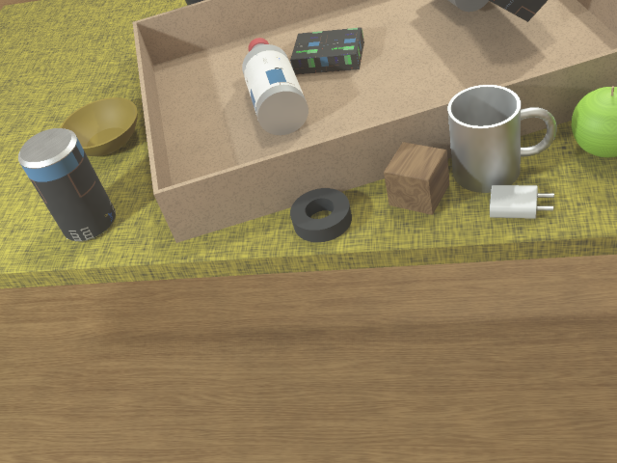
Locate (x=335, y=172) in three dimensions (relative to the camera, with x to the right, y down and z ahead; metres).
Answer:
(0.030, -0.065, 0.822)

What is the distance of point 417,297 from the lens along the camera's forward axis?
5.730ft

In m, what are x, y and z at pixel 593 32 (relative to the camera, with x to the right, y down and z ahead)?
(0.366, -0.256, 0.956)

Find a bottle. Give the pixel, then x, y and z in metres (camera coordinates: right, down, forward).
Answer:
(274, 89), at (-0.041, -0.171, 0.895)

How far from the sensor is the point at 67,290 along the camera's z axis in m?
1.996

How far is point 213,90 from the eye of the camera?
1038 mm

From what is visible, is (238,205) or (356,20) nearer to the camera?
(238,205)

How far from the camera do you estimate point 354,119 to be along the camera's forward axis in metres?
0.928

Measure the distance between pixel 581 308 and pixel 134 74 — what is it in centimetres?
108.5

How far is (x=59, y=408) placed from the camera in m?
1.726

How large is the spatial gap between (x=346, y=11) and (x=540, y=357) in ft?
2.837

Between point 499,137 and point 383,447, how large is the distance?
92.1 cm

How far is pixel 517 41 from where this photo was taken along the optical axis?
0.975 meters

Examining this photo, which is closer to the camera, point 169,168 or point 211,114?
point 169,168

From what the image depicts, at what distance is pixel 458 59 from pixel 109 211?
0.485 metres

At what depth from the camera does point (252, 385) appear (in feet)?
5.464

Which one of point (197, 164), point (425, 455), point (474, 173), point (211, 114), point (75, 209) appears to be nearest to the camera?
point (474, 173)

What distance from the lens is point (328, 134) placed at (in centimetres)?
91.6
